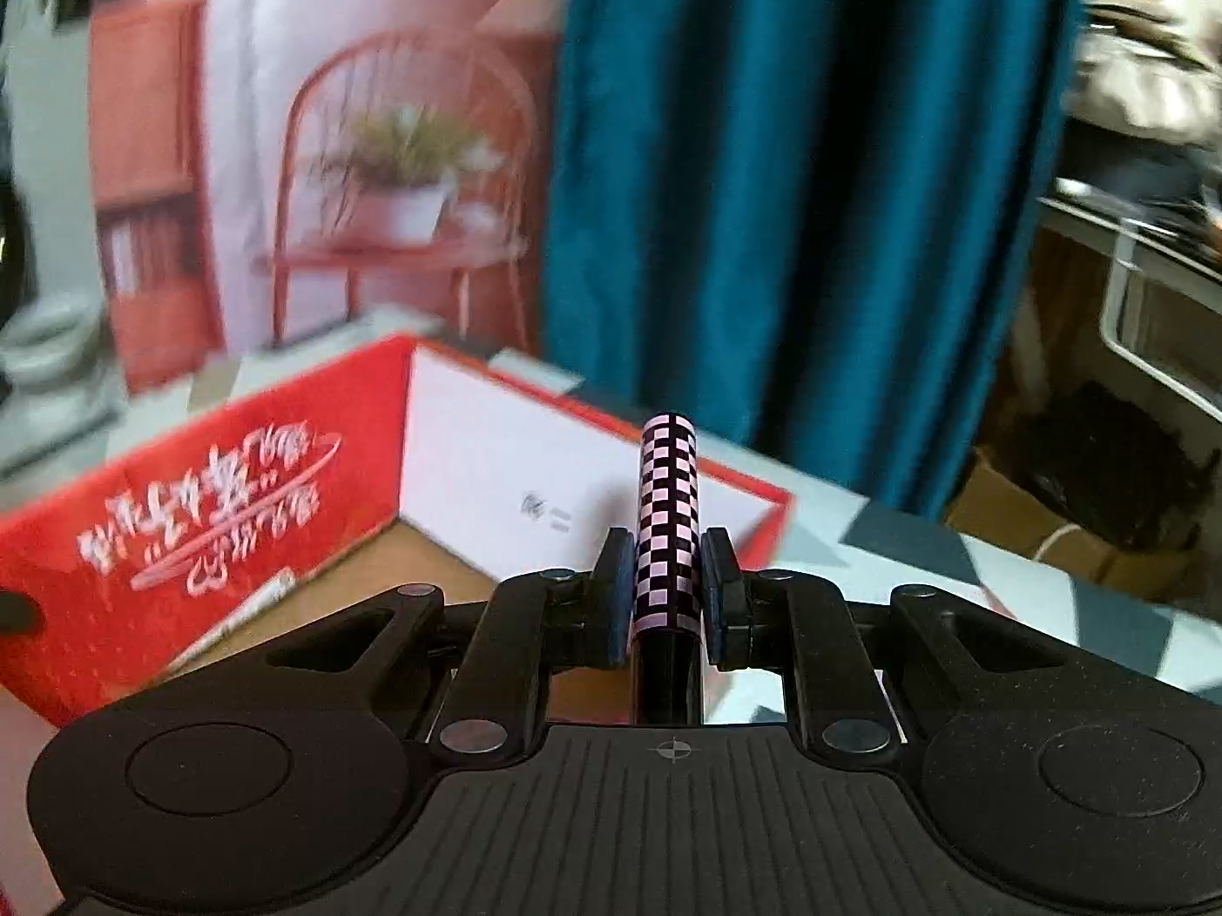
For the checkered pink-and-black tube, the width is 0.5 in.
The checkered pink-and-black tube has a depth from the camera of 4.5 in.
